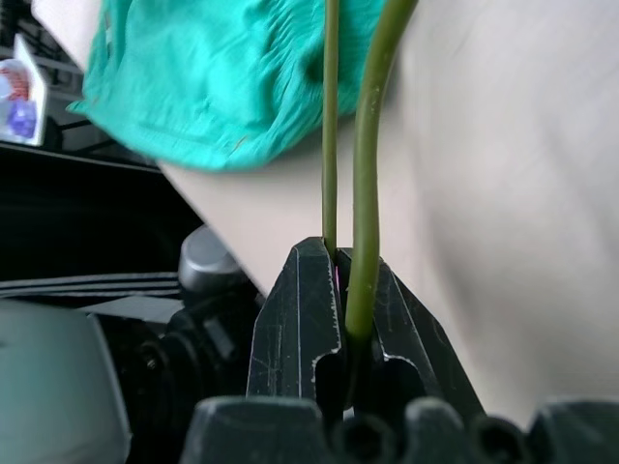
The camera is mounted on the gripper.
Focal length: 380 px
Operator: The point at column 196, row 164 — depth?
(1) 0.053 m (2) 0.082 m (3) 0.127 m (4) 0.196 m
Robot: 4
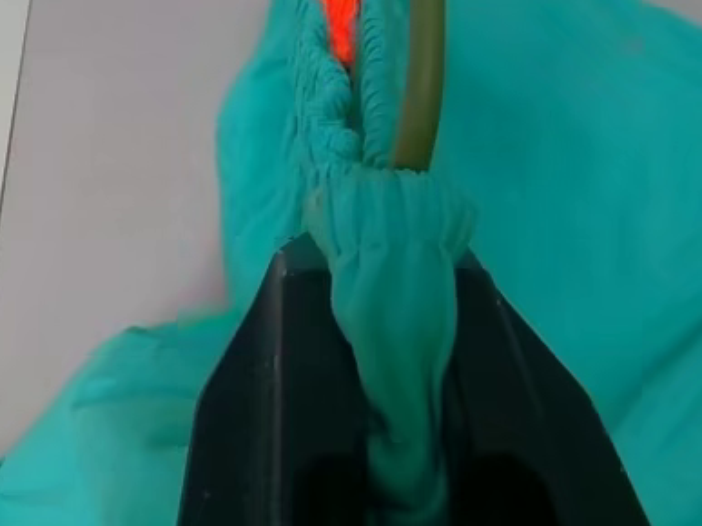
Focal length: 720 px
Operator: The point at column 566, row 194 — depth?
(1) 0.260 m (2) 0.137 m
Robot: 1
